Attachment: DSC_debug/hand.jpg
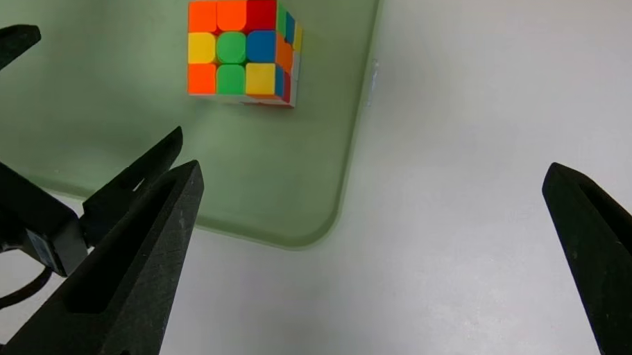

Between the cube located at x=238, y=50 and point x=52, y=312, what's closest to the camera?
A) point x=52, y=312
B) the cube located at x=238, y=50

A)

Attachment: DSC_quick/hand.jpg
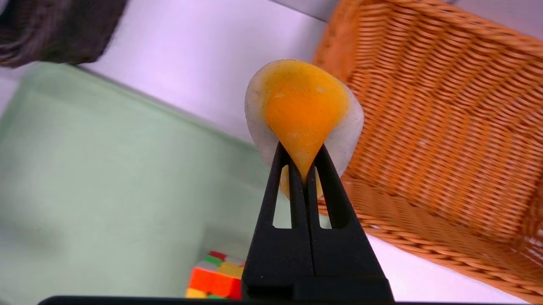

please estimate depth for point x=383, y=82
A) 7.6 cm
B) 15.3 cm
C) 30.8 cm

C)

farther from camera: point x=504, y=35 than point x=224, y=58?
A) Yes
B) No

B)

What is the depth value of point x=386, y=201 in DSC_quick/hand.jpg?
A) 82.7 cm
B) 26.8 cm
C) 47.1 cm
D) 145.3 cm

B)

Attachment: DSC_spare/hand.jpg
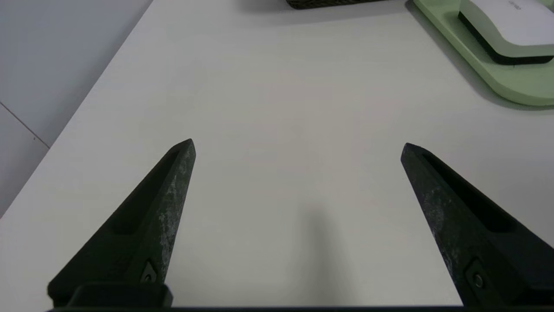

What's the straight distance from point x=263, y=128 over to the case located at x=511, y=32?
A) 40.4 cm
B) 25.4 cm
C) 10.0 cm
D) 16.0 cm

B)

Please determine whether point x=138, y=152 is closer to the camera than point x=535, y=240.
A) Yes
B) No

B)

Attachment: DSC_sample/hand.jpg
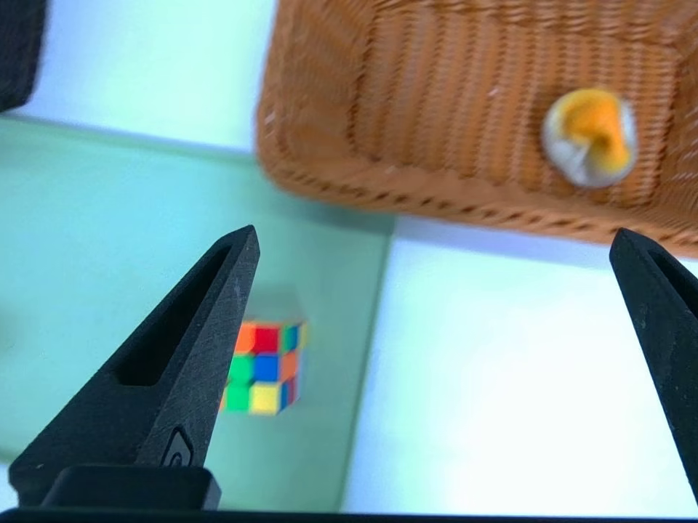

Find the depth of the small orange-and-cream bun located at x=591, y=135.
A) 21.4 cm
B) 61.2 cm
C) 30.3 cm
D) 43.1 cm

C)

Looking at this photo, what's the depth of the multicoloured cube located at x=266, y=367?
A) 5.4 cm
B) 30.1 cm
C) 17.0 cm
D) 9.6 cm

B)

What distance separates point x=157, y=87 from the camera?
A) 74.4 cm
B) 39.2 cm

B)

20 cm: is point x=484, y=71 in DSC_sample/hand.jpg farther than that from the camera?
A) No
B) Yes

B)

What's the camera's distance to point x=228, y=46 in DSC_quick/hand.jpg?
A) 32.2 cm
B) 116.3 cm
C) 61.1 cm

A)

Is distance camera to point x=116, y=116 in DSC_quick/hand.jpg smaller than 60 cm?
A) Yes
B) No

A)

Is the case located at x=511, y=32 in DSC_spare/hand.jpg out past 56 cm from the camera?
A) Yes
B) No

B)

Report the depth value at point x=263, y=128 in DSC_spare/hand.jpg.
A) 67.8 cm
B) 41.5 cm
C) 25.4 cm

C)

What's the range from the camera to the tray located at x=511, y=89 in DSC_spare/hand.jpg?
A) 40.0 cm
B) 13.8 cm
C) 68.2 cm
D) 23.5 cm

D)

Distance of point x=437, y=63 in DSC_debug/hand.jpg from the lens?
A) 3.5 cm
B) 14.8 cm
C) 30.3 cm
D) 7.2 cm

C)

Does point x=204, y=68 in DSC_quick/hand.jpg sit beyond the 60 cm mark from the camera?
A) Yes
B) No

B)

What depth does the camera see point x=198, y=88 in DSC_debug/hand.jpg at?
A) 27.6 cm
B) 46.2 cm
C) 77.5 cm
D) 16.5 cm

A)

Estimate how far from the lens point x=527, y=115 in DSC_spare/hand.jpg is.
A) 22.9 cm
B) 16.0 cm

A)

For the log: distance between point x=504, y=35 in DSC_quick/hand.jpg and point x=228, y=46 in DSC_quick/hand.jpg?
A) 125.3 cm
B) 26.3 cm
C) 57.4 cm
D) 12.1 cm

B)

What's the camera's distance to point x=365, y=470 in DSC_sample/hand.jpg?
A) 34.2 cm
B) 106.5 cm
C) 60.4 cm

A)

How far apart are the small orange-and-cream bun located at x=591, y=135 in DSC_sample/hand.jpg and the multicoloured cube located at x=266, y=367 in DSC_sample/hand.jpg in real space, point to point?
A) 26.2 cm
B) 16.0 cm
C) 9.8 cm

A)

